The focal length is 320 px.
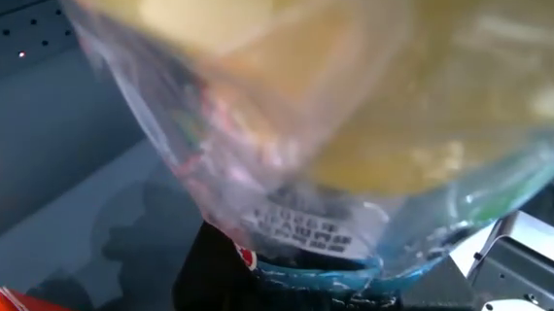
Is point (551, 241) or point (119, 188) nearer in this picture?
point (119, 188)

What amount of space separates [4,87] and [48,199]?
13.4 centimetres

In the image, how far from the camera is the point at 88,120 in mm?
302

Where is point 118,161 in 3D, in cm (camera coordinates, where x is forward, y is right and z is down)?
(28.6, -14.2, 0.6)

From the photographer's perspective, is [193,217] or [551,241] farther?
[551,241]

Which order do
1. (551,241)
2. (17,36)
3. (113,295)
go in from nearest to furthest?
(113,295)
(17,36)
(551,241)

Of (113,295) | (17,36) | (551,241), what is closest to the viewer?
(113,295)

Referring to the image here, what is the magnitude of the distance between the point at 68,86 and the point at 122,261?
0.632ft

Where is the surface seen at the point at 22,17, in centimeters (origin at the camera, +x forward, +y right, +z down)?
(29.1, -23.3, -12.6)

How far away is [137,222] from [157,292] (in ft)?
0.193

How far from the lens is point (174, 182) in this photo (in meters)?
0.286

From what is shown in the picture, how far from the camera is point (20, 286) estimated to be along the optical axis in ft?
0.716

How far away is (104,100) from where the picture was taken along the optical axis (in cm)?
31.9

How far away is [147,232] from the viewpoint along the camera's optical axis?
25.6cm

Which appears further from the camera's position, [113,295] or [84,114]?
[84,114]

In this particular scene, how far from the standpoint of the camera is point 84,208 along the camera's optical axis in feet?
0.841

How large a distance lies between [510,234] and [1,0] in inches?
25.20

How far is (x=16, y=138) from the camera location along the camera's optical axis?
0.277m

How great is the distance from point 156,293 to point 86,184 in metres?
0.112

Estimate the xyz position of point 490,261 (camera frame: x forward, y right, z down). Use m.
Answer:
(0.451, 0.306, 0.153)

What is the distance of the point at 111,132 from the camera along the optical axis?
301mm

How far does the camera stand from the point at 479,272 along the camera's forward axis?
1.475ft

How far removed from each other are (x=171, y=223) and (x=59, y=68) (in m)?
0.211
